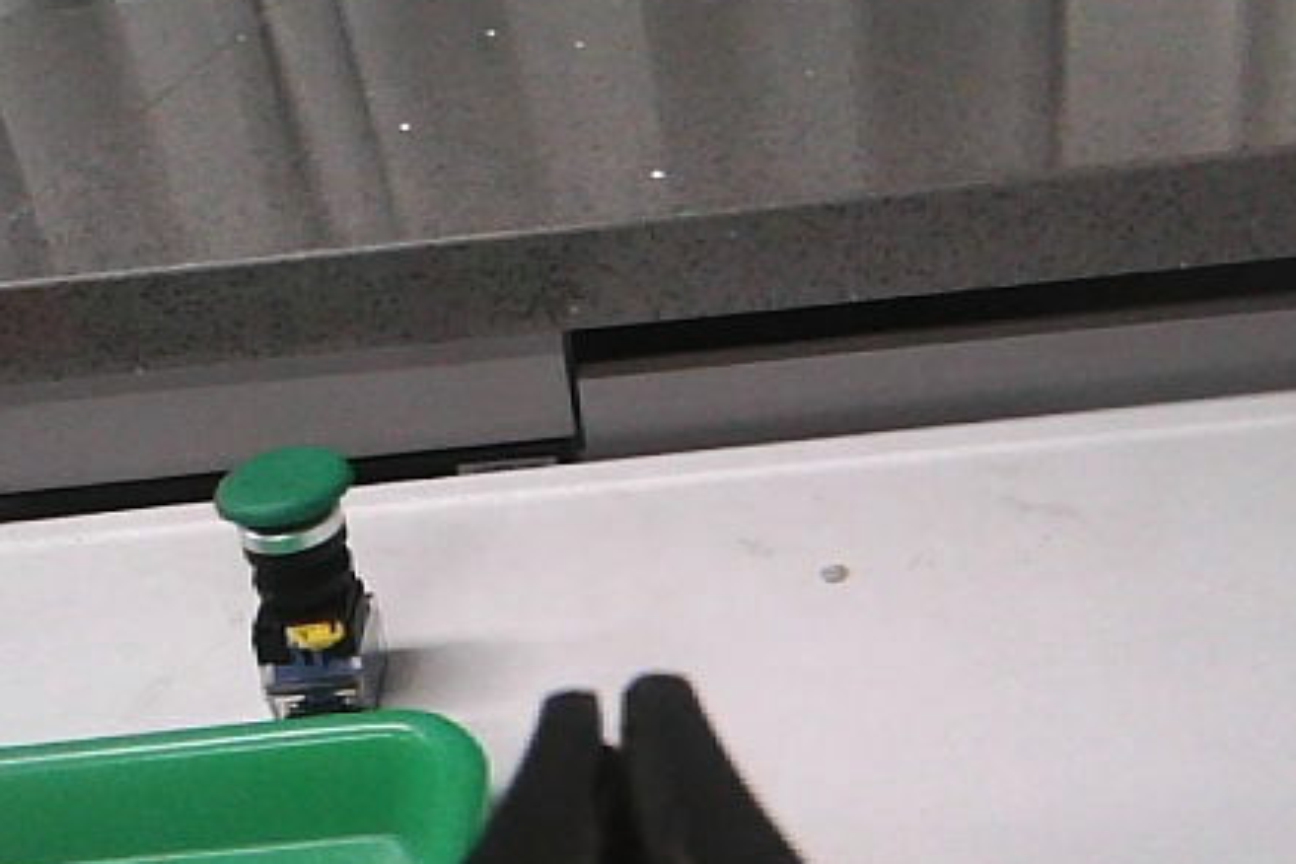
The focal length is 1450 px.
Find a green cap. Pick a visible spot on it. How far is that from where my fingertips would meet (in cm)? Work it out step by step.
Where the fingertips would meet: pixel (640, 794), depth: about 11.7 cm
Green cap: pixel (279, 489), depth: about 40.4 cm
Forward = object depth - fingertip depth = 40.4 - 11.7 = 28.7 cm
Right of the fingertips: about -9.3 cm
Down from the fingertips: about -0.6 cm
Distance = sqrt(forward^2 + right^2 + down^2) = sqrt(28.7^2 + (-9.3)^2 + (-0.6)^2) = 30.2 cm
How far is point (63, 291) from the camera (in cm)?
52.1
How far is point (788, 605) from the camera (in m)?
0.460
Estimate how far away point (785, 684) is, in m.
0.425
